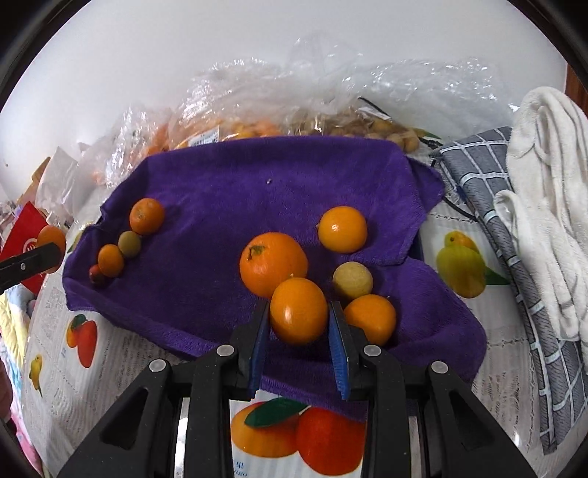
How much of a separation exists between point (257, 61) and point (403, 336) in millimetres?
330

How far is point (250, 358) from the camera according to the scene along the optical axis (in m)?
0.07

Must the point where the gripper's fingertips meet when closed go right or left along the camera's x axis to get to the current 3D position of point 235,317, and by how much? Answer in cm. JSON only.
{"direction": "left", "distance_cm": 4.4}

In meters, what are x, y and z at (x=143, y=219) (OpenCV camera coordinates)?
(-0.153, -0.030, 0.184)

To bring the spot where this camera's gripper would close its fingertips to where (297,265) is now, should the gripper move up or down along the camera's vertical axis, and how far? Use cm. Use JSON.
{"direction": "up", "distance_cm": 2.8}

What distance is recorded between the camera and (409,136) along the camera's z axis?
22.3 centimetres

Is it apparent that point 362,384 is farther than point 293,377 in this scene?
No

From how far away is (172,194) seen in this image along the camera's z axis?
0.783 feet

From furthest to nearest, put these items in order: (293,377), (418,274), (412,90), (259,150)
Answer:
(259,150)
(412,90)
(418,274)
(293,377)

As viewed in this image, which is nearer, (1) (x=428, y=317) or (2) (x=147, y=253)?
(1) (x=428, y=317)

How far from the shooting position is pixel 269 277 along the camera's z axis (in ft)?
0.42

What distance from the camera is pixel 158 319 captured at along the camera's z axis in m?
0.15

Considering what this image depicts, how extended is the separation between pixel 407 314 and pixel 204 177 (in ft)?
0.82

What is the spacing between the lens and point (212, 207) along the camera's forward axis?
0.21 metres

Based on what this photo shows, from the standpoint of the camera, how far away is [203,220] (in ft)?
0.66

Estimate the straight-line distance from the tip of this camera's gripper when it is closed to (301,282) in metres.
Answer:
0.03

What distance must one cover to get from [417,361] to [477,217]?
15.6 cm

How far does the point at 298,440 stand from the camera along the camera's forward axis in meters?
0.10

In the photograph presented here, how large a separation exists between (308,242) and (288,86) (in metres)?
0.20

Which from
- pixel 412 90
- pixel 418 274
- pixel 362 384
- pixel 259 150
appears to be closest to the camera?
pixel 362 384

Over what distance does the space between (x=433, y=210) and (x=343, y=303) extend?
0.13 m

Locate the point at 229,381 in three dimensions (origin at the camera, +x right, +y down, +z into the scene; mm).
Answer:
(-24, 45, 65)

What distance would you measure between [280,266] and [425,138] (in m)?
0.28

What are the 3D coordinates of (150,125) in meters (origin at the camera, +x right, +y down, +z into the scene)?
(-0.240, -0.202, 0.267)

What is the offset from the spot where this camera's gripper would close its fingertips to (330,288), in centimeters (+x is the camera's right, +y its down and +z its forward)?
(2.0, -1.1, 1.9)

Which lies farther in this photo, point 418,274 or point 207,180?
point 207,180

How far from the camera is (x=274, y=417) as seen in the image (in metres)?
0.11
